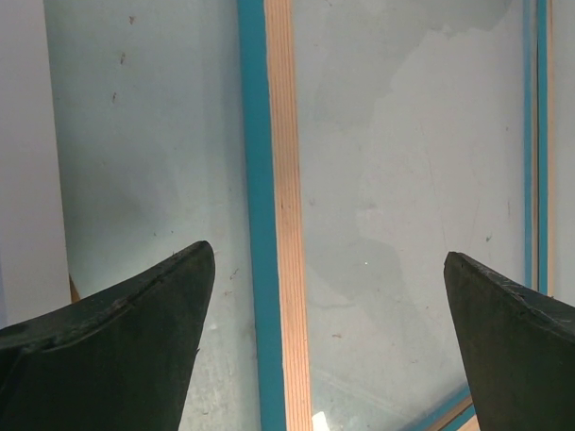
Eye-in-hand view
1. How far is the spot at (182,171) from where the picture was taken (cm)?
approx. 16.9 centimetres
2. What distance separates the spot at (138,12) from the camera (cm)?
approx. 15.6 centimetres
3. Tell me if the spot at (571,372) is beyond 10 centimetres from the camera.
nope
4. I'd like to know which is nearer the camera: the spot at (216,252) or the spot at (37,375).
the spot at (37,375)
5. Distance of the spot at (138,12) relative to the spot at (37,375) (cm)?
approx. 13.6 centimetres
